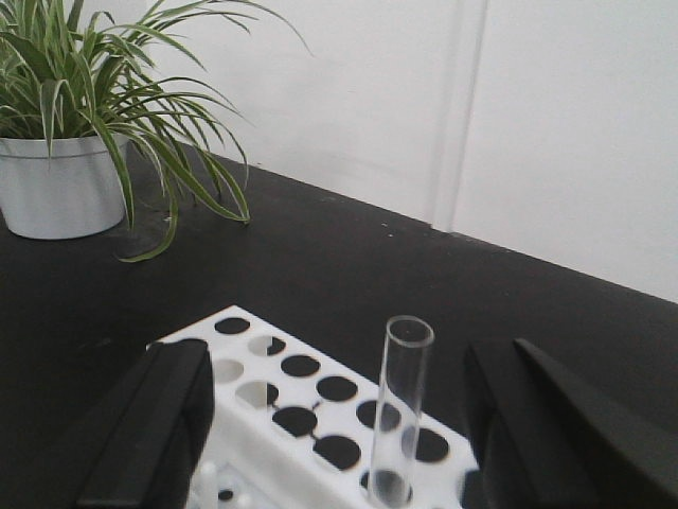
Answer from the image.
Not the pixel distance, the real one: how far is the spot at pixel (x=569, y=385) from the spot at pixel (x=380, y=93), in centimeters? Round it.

approximately 74 centimeters

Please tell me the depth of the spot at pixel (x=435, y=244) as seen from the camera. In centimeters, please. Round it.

approximately 73 centimeters

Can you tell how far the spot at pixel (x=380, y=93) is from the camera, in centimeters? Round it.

approximately 79 centimeters

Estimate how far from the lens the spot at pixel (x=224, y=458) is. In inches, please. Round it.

approximately 12 inches

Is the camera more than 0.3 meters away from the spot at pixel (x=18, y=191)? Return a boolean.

true

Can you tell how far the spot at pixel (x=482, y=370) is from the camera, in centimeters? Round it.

approximately 11 centimeters

